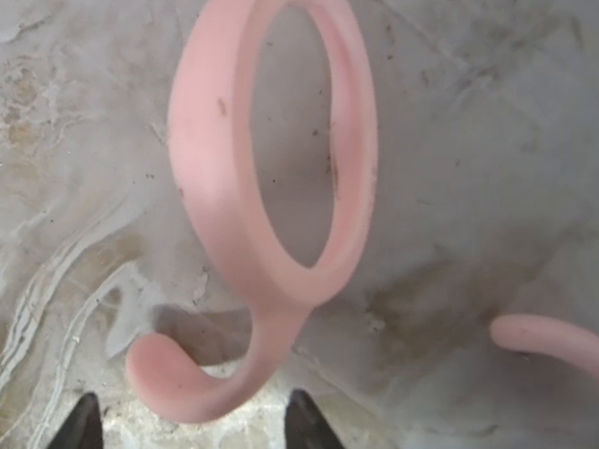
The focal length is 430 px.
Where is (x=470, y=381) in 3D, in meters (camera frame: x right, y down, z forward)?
(0.043, 0.038, 0.137)

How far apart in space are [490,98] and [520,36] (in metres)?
0.016

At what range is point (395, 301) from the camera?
135mm

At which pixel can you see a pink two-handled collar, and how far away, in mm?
(275,135), 129 mm

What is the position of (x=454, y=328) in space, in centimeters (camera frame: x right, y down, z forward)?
(4.0, 2.5, 13.5)

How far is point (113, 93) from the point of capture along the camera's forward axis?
0.421 feet

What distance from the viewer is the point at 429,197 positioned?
131 mm

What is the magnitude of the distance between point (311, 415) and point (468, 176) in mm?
75

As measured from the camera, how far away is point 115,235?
0.134m

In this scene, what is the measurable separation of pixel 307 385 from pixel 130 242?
0.068m

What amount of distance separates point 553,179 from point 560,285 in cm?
2.6

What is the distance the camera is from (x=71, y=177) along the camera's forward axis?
0.132 metres

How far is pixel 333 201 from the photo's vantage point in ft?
0.413

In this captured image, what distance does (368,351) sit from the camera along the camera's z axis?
13.6 cm

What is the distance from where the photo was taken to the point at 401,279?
0.134 metres
